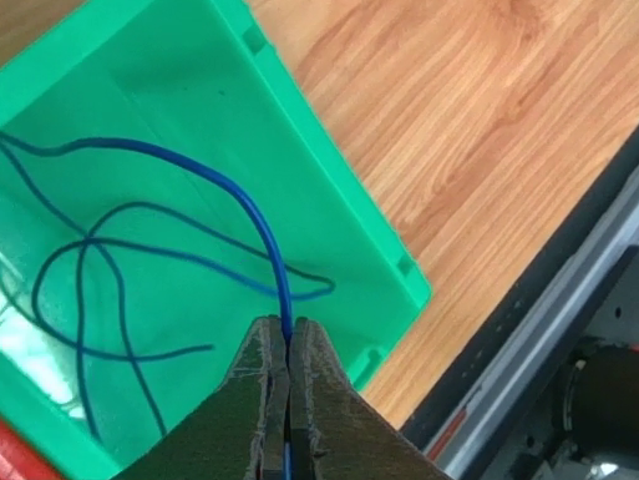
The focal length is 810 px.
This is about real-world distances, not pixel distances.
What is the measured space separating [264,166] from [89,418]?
0.107 metres

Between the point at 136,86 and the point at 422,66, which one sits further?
the point at 422,66

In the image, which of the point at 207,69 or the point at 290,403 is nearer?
the point at 290,403

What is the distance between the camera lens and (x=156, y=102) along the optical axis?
0.274 meters

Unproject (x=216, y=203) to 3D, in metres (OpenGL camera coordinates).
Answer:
(-0.039, 0.014, -0.303)

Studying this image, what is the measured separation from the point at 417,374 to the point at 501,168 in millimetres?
115

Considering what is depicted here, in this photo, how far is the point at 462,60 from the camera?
15.57 inches

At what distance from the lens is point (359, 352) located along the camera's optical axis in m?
0.301

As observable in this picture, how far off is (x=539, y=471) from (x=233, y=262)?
0.696 ft

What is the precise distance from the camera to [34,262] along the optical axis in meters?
0.263

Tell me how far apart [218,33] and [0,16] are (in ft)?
0.276

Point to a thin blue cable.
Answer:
[121,284]

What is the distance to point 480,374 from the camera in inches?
16.59

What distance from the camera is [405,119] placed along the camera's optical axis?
372 mm

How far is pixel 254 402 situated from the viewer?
10.1cm

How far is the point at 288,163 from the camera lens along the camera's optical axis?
0.249m

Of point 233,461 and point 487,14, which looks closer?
point 233,461

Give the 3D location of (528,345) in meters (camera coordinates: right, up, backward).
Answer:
(0.111, -0.056, -0.434)
